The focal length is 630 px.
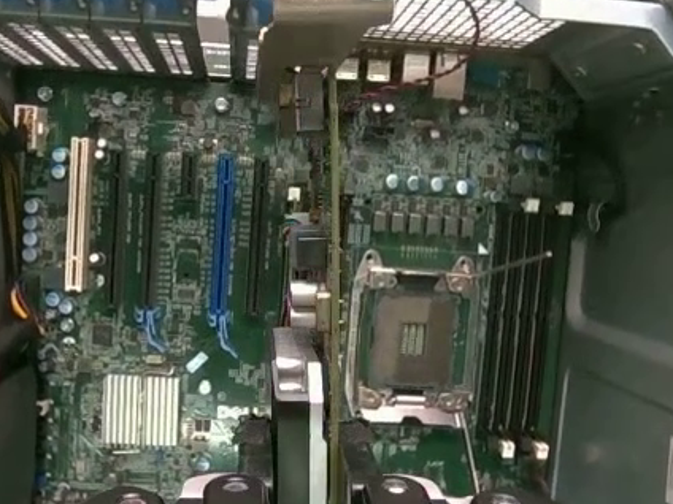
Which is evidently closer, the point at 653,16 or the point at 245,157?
the point at 653,16

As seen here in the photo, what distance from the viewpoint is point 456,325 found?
38.2 cm

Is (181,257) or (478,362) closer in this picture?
(181,257)

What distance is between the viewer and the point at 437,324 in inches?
14.94

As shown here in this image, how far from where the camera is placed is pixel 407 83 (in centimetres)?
32.5

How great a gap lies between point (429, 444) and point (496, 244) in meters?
0.127

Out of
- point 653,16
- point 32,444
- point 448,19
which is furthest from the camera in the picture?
point 32,444

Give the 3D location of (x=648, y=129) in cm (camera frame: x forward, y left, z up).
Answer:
(32.5, -15.3, 6.1)

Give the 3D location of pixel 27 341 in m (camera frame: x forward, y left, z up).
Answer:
(0.298, 0.155, -0.045)

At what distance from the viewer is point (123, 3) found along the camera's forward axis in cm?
23.8

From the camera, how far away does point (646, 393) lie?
316 millimetres

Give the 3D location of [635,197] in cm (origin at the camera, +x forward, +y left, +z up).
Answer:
(33.5, -15.1, 2.8)

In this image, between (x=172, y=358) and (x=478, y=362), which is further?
(x=478, y=362)

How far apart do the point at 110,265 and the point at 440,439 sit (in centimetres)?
22.2

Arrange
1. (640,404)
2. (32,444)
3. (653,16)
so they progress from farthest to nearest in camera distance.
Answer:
(32,444), (640,404), (653,16)

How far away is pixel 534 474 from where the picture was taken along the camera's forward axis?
39.5 cm

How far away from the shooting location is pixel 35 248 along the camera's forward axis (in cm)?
34.0

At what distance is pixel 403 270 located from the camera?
1.218ft

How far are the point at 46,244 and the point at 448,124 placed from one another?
0.243m

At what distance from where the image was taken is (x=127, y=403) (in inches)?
13.84

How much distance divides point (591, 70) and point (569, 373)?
178 millimetres

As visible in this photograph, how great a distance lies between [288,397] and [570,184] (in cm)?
30.0

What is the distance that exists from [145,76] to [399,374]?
0.229 metres
